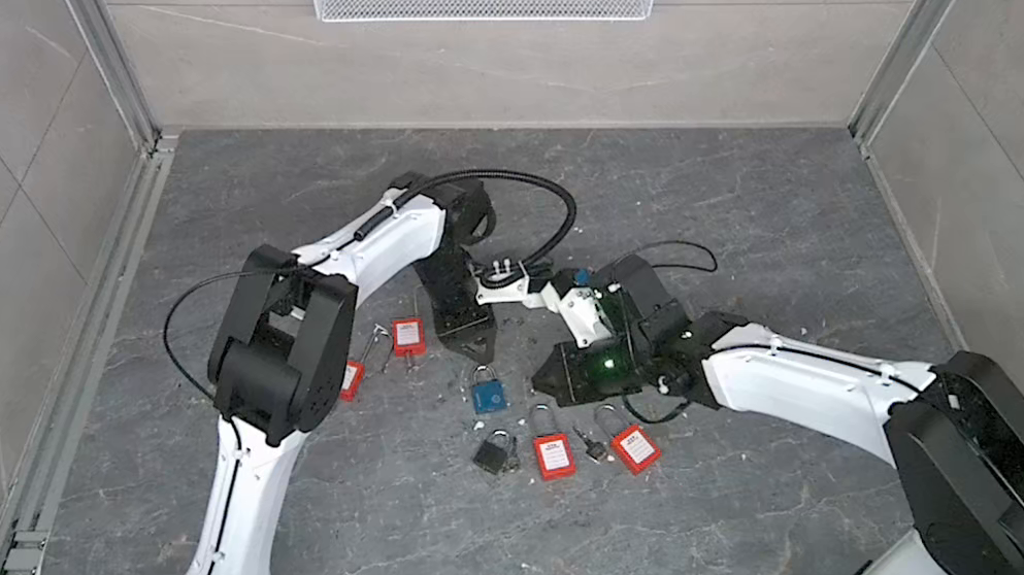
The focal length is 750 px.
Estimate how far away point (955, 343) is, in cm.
104.4
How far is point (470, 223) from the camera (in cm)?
80.2
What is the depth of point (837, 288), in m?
1.049
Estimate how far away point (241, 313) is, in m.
0.590
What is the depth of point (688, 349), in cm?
65.9
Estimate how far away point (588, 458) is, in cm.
88.9
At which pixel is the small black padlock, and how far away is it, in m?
(492, 453), 0.892 m
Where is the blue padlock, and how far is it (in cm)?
(490, 395), 93.0 cm
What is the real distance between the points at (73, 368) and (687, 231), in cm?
88.3
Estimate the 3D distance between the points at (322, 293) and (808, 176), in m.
0.893
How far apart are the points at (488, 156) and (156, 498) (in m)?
0.663
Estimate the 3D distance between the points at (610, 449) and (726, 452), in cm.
13.9
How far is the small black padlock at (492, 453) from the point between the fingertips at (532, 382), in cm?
9.8
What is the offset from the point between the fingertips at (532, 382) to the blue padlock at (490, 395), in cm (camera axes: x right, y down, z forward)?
-4.9, 2.6, 4.4
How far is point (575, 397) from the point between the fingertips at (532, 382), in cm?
11.2
